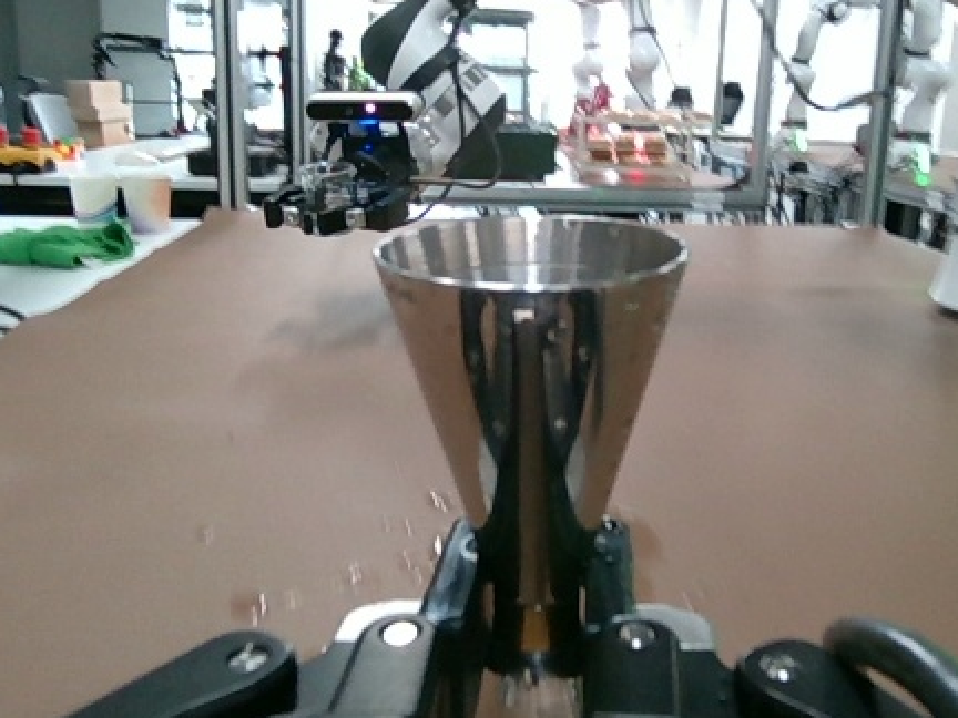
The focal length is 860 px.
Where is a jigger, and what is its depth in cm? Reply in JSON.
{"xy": [533, 320], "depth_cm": 11.5}
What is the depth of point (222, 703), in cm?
10.2
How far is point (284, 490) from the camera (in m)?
0.491
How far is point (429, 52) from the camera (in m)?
0.853
